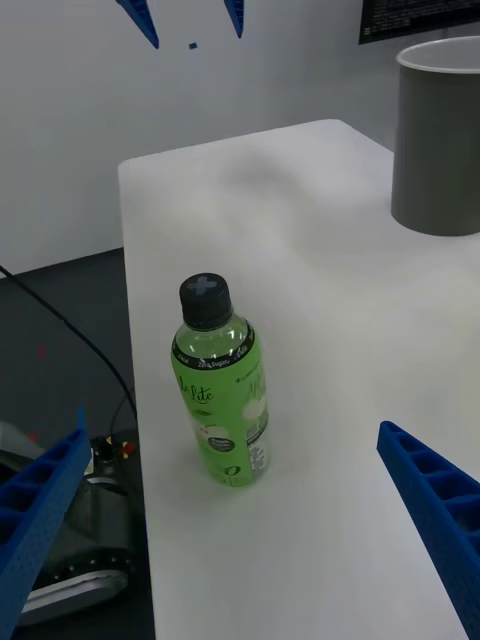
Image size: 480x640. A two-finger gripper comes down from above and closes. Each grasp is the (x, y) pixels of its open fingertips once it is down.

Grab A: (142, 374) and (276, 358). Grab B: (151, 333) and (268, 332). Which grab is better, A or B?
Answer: B

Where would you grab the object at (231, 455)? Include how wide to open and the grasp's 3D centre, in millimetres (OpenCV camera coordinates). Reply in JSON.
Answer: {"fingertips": [[165, 350], [261, 310]], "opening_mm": 68, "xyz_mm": [-13, 4, 250]}

